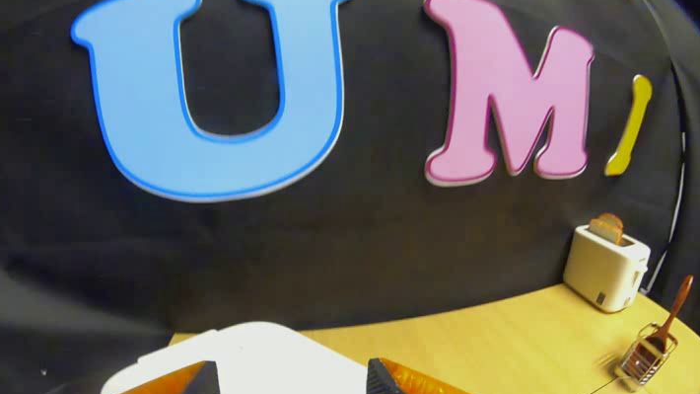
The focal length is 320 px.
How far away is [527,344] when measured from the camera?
48.0 cm

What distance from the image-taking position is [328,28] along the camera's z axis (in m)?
0.306

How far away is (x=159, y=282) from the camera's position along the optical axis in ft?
1.288

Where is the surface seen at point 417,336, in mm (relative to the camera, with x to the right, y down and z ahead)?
(139, 291, 539)

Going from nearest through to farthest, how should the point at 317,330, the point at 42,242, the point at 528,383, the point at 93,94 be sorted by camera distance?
the point at 93,94, the point at 42,242, the point at 528,383, the point at 317,330

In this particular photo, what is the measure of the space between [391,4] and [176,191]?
362mm

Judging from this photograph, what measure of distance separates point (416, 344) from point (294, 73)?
0.528 metres

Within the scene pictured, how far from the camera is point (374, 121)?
14.35 inches

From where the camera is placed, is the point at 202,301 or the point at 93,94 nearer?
the point at 93,94

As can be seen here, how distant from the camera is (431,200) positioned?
435 mm

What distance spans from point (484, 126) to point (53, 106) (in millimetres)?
557

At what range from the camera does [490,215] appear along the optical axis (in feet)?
1.573

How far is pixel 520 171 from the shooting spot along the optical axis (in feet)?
1.472

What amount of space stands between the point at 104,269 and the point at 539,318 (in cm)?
83.2

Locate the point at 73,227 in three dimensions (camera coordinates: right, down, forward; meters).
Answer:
(-0.372, 0.038, 0.308)

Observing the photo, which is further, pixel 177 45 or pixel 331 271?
pixel 331 271

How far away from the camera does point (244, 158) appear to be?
34.1 centimetres

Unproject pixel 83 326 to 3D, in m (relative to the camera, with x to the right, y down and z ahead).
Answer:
(-0.469, 0.257, 0.369)

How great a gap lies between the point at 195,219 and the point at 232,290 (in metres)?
0.151

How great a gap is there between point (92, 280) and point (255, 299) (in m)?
0.274

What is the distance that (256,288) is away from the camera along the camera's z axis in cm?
44.2

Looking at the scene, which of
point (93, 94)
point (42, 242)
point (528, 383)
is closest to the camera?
point (93, 94)

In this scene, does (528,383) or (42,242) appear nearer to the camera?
(42,242)
